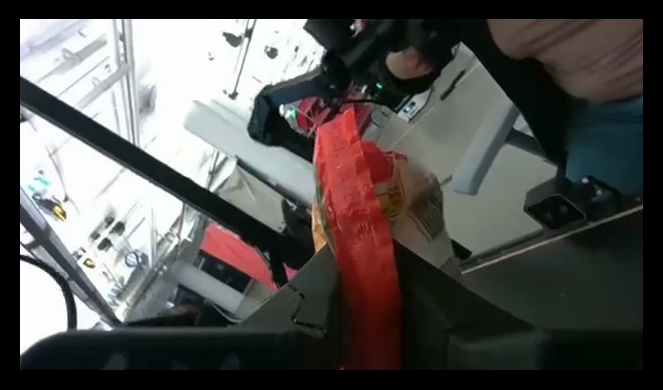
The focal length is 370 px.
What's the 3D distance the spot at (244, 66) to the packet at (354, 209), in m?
3.82 metres
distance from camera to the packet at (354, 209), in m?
0.09 metres
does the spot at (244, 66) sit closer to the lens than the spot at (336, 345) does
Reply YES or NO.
NO
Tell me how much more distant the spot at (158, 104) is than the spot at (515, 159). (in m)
1.40 metres
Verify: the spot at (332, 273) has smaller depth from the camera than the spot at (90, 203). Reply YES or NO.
YES
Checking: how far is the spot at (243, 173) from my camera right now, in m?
4.36 metres
